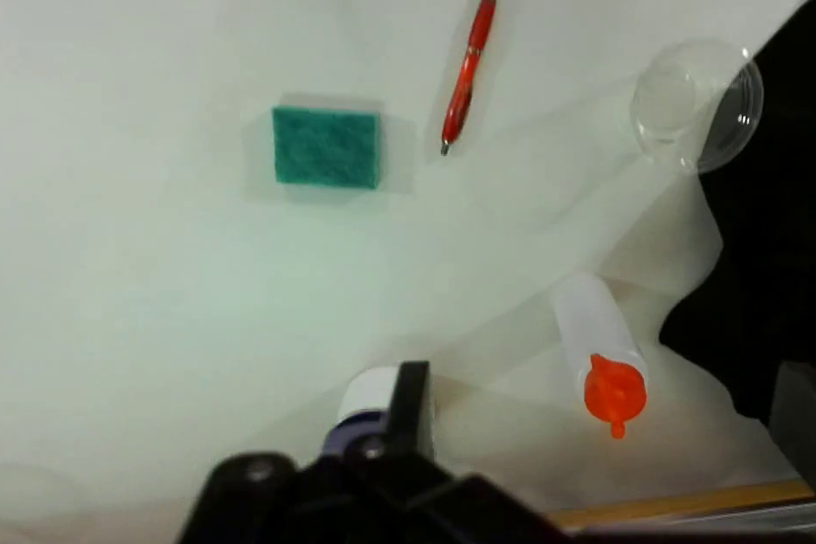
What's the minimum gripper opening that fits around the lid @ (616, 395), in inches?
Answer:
1.5 inches
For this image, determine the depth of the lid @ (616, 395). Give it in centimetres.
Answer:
40.7 centimetres
